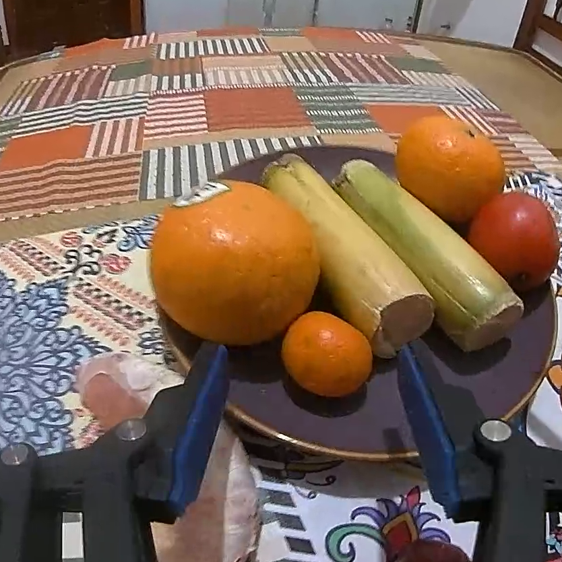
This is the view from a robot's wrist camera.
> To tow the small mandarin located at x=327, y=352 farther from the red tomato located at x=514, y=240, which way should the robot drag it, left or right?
left
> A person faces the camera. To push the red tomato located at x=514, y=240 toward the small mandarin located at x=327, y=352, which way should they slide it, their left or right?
right
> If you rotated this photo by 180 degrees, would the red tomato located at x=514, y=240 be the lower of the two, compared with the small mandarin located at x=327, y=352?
yes
